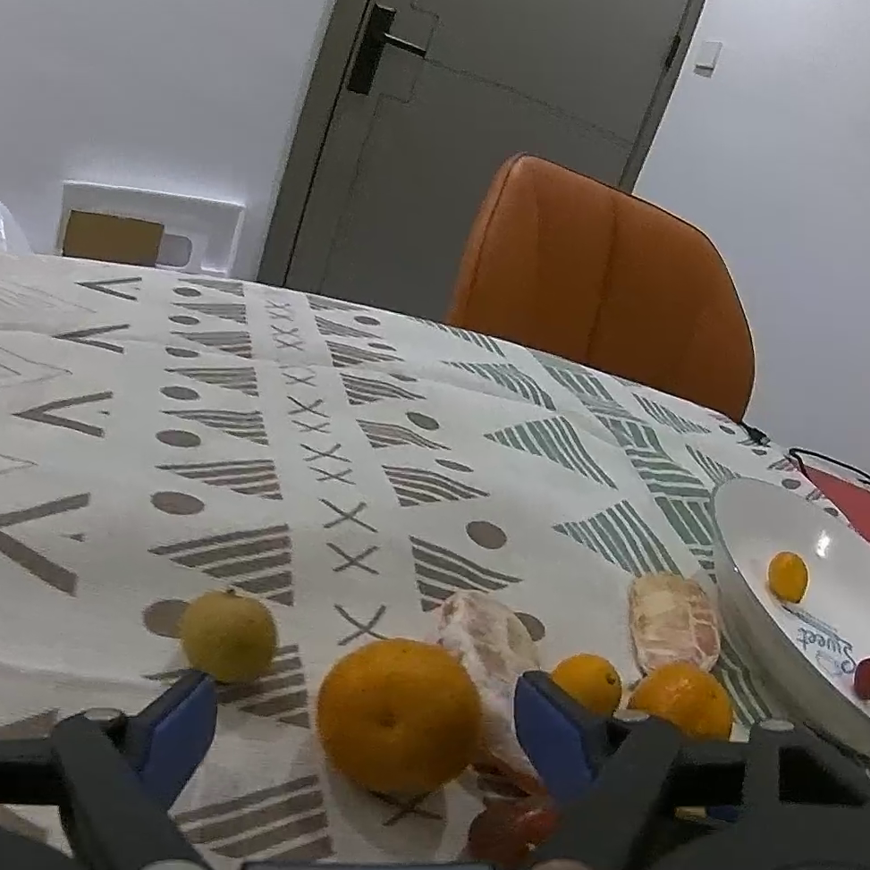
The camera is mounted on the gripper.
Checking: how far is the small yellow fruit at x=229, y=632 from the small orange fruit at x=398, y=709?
roughly 5.2 cm
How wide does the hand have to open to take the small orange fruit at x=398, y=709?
roughly 4.2 cm
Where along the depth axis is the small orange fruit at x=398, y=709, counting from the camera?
roughly 15.7 cm
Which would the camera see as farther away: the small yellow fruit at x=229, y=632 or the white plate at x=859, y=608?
the white plate
